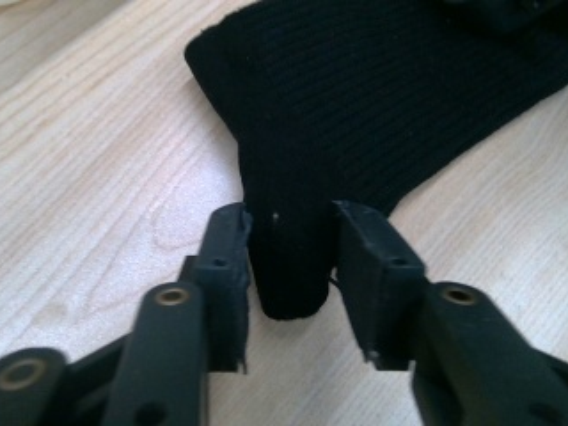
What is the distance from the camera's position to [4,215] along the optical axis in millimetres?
114

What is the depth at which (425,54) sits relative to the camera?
13.6cm

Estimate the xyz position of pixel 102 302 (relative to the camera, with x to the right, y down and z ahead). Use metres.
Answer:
(-0.056, 0.027, 0.113)

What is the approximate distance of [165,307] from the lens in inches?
2.57

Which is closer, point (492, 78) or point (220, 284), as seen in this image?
point (220, 284)

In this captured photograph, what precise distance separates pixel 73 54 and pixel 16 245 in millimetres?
70

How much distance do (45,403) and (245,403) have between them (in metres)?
0.075

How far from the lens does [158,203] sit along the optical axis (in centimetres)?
12.4

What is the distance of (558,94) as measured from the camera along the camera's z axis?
0.162 m

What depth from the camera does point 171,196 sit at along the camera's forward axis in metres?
0.125

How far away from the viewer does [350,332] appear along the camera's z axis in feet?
0.408

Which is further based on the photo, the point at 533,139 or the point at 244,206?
the point at 533,139

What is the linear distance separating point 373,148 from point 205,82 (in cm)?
5.3

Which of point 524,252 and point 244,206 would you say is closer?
point 244,206

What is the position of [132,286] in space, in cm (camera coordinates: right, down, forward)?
(-4.7, 2.3, 11.6)

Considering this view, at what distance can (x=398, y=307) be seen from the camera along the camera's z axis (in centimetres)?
7.5

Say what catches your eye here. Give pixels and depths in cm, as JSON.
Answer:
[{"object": "sock", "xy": [393, 98], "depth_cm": 12.5}]

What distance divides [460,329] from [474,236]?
0.087 metres
